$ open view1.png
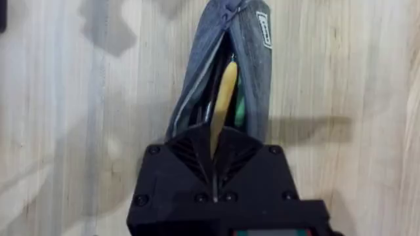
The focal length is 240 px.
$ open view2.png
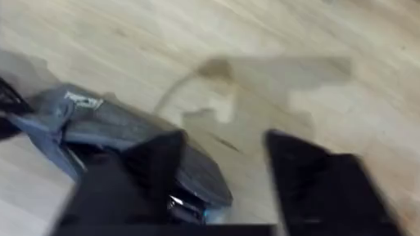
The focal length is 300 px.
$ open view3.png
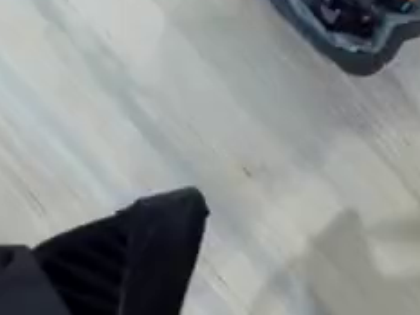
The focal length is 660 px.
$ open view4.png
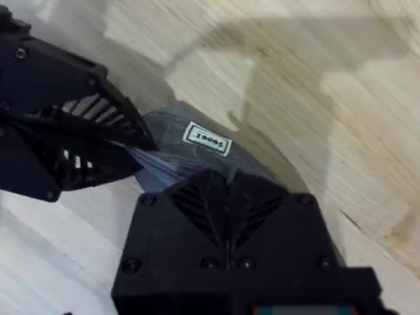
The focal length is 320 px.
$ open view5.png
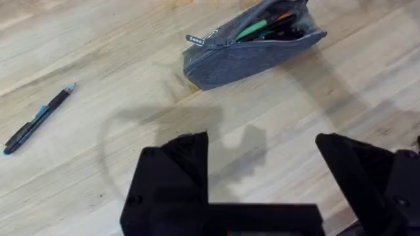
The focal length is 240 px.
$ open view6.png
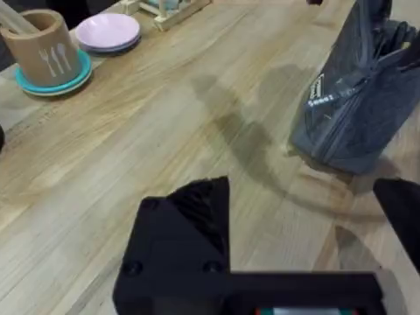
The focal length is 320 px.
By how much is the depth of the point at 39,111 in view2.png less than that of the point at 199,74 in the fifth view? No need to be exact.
4 inches
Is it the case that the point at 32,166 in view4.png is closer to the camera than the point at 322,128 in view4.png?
yes
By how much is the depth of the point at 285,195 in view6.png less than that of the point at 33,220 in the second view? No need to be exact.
3 inches
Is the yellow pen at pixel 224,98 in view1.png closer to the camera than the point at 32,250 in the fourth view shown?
yes
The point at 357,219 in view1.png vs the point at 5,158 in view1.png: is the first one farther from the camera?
no
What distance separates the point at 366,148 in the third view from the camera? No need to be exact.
17 inches
